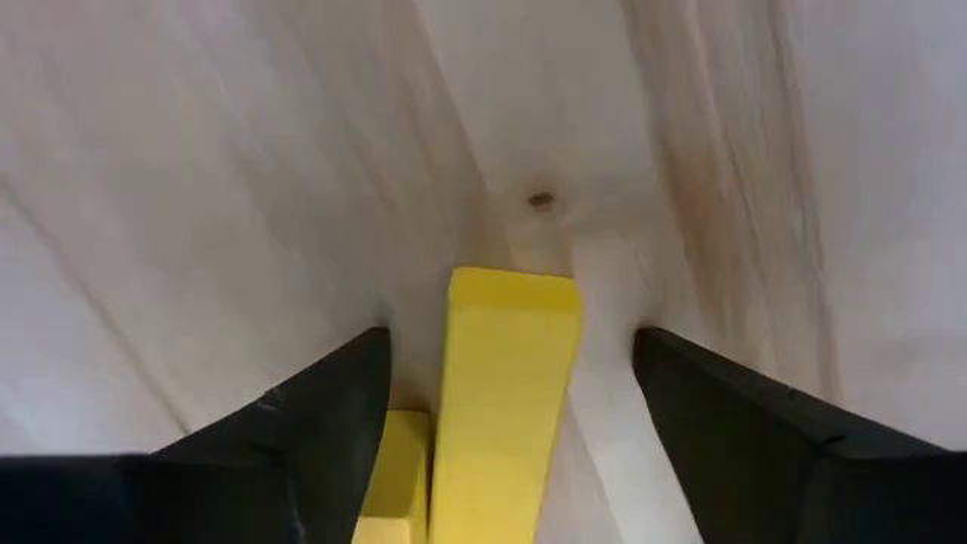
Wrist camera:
(1) Estimate how far the yellow block at (x=515, y=310) sits to the left or right of the gripper tips.
Solution: left: 0.5 cm
(2) In the image, to point at the yellow block at (x=515, y=310), up or down for the end effector?
A: up
B: down
Solution: A: up
(3) Checking: how far is the yellow block at (x=515, y=310) from my camera right now?
A: 7.7 cm
B: 4.2 cm
Solution: A: 7.7 cm
